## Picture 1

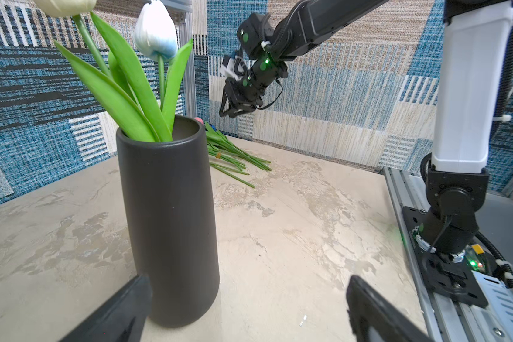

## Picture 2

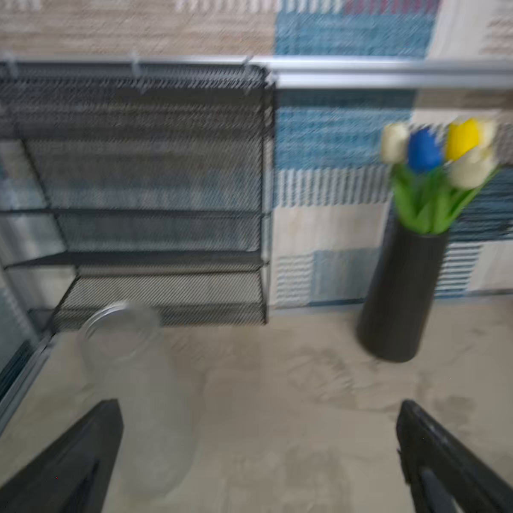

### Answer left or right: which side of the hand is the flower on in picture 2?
right

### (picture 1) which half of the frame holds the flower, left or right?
left

